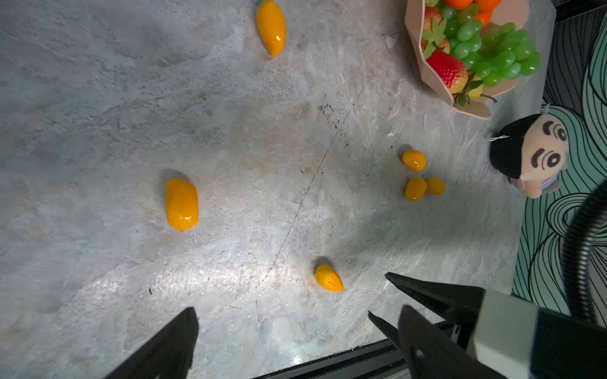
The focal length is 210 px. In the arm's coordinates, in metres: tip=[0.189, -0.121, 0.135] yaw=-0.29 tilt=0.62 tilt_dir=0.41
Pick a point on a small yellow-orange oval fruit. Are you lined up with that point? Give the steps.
Small yellow-orange oval fruit: pixel (182, 196)
Where the gripper would land if it went straight down: (236, 237)
Gap right in the image ≈ -0.044 m
Gap up in the image ≈ 0.042 m
Image right, in the arm's axes = (cos(yaw), sin(yaw)) = (cos(-0.29), sin(-0.29)) = (0.958, -0.286)
Image up, in the arm's axes = (-sin(yaw), cos(yaw)) = (0.286, 0.958)
Move = gap right × image right + gap up × image up = -0.044 × (0.958, -0.286) + 0.042 × (0.286, 0.958) = (-0.030, 0.053) m
New position = tip + move = (0.189, -0.121) + (-0.030, 0.053) = (0.159, -0.068) m
Distance to move = √((-0.030)² + 0.053²) = 0.061 m
Lined up (within 0.02 m)? 0.061 ≥ 0.02, so no
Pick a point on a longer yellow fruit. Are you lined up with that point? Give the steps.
Longer yellow fruit: pixel (270, 19)
Where the gripper would land if it went straight down: (236, 237)
Gap right in the image ≈ 0.029 m
Gap up in the image ≈ 0.185 m
Image right, in the arm's axes = (cos(yaw), sin(yaw)) = (cos(-0.29), sin(-0.29)) = (0.958, -0.286)
Image up, in the arm's axes = (-sin(yaw), cos(yaw)) = (0.286, 0.958)
Move = gap right × image right + gap up × image up = 0.029 × (0.958, -0.286) + 0.185 × (0.286, 0.958) = (0.081, 0.169) m
New position = tip + move = (0.189, -0.121) + (0.081, 0.169) = (0.270, 0.048) m
Distance to move = √(0.081² + 0.169²) = 0.187 m
Lined up (within 0.02 m)? 0.187 ≥ 0.02, so no
